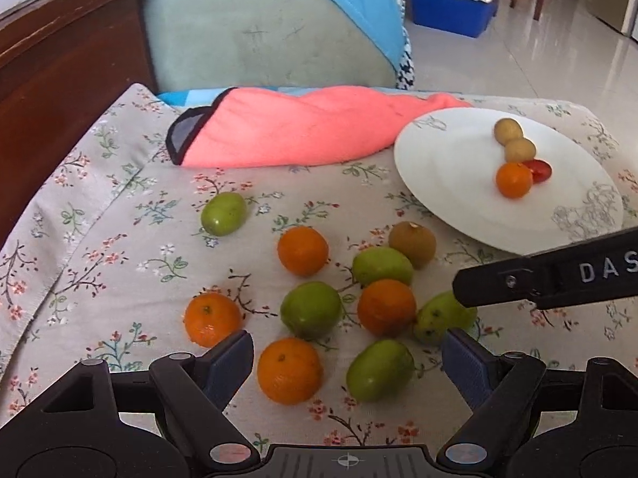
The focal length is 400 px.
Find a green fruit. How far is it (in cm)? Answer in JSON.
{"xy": [383, 369], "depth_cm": 18.8}
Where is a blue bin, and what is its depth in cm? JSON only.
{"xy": [434, 9], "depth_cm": 161.6}
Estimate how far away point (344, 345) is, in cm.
22.3
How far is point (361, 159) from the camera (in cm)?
35.0
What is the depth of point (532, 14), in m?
2.164
